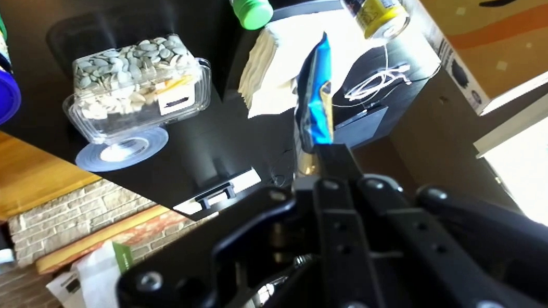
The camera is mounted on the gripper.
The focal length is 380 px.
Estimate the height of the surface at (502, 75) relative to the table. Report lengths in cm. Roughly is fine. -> 29 centimetres.
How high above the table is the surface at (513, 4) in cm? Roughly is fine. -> 25 centimetres.
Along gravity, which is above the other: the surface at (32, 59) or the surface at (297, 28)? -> The surface at (297, 28).
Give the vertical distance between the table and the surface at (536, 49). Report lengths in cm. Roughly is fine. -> 29 centimetres.
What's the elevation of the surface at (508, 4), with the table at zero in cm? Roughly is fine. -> 25 centimetres.
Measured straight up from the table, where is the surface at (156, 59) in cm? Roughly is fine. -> 3 centimetres.
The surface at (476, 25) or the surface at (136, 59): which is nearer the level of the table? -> The surface at (136, 59).
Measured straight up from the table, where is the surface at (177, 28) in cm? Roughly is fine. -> 0 centimetres.
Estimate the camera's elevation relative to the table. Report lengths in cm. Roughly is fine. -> 35 centimetres.
